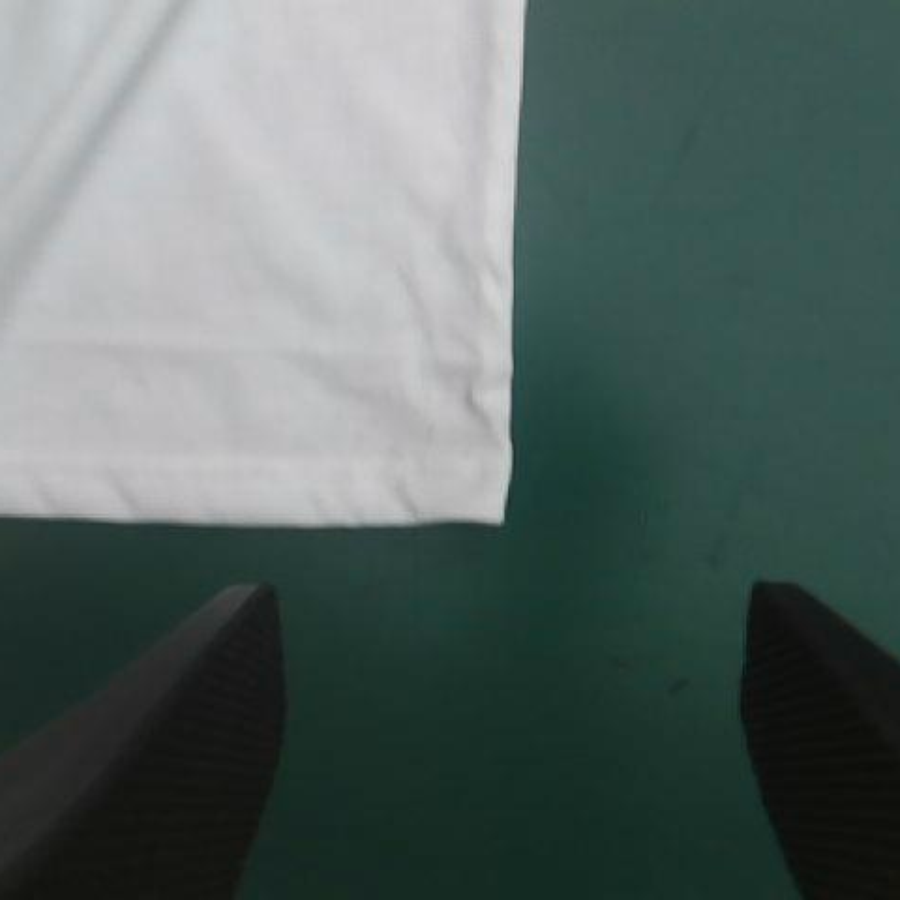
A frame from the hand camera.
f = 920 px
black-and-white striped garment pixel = not in frame
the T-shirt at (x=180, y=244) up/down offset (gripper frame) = up 19 millimeters
